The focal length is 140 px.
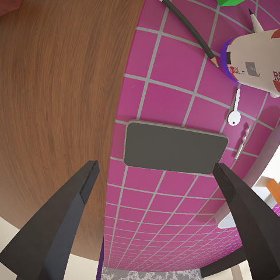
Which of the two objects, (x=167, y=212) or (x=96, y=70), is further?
(x=96, y=70)

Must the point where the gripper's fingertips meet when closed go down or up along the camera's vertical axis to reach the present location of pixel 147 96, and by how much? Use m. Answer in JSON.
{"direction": "up", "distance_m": 0.076}

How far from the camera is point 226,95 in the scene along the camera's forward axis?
0.504 ft

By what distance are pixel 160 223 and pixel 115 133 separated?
0.834 ft

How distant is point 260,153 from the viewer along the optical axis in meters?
0.191

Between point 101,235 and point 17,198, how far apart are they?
146.6cm

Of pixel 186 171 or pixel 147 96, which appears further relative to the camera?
pixel 186 171

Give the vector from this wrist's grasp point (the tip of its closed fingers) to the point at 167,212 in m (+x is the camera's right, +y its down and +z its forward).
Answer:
(0.044, 0.135, 0.159)

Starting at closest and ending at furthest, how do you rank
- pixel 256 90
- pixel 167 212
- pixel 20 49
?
pixel 256 90, pixel 167 212, pixel 20 49

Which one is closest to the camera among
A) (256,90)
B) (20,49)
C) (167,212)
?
(256,90)

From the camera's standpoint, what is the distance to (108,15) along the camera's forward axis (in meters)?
0.538

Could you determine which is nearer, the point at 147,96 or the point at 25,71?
the point at 147,96

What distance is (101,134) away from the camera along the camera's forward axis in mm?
889

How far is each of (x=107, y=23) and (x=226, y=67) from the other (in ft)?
2.503

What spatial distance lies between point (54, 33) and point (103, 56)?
0.396 metres

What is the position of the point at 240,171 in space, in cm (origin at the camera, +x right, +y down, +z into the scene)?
(18.9, 6.1, 21.3)

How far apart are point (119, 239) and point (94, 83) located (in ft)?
2.510

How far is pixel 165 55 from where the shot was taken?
138 mm

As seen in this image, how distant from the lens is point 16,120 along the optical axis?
0.863 m

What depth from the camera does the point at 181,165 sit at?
0.199 m

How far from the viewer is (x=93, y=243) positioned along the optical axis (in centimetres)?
192.2

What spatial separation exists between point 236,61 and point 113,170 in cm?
22.4

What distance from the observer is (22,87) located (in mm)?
733

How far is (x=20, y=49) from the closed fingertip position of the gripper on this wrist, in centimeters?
122.2

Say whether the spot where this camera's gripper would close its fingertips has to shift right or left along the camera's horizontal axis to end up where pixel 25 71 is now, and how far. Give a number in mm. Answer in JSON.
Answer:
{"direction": "left", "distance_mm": 844}

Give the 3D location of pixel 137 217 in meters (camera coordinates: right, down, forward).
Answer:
(-0.007, 0.176, 0.285)

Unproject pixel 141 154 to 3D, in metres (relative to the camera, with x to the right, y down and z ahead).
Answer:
(0.002, 0.020, 0.192)
